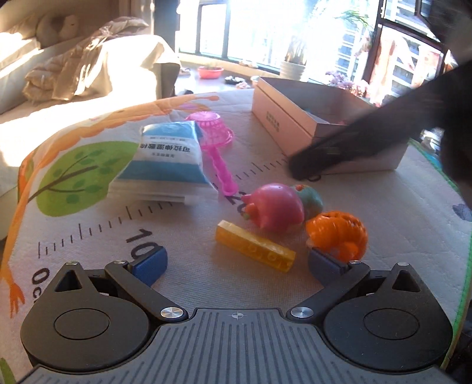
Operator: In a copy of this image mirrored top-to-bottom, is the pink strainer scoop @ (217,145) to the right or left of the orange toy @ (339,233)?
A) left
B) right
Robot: A
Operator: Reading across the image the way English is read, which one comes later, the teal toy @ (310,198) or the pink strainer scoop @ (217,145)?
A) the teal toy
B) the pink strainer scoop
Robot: A
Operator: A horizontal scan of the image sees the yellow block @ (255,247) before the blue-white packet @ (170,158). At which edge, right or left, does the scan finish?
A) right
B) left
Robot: B
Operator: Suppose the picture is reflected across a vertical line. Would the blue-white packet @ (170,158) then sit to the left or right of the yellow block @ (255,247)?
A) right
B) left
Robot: A
